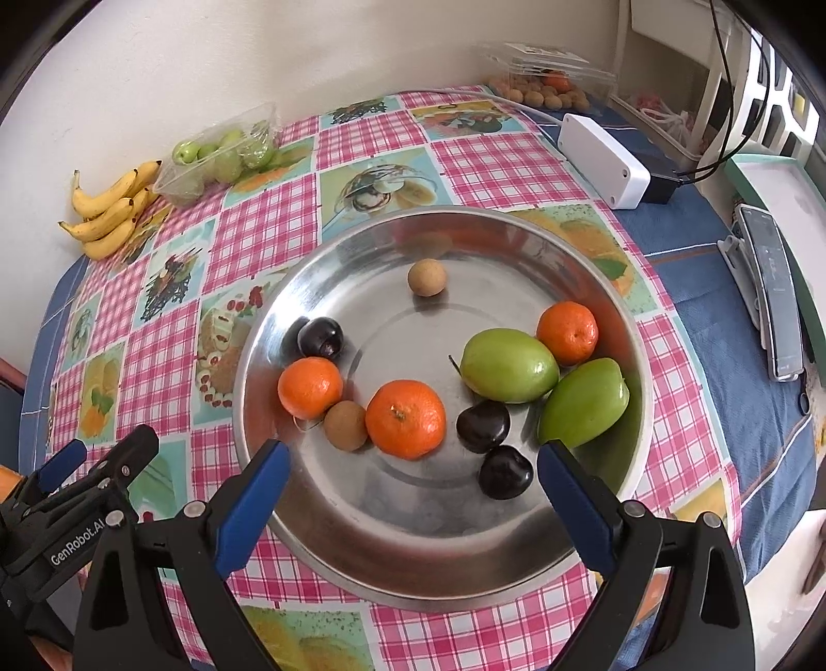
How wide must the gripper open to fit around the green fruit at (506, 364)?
Approximately 3.6 centimetres.
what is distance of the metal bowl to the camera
Approximately 15.1 centimetres.
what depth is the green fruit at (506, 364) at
Approximately 14.9 centimetres.
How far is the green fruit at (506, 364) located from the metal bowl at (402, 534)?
Approximately 10.5 centimetres.
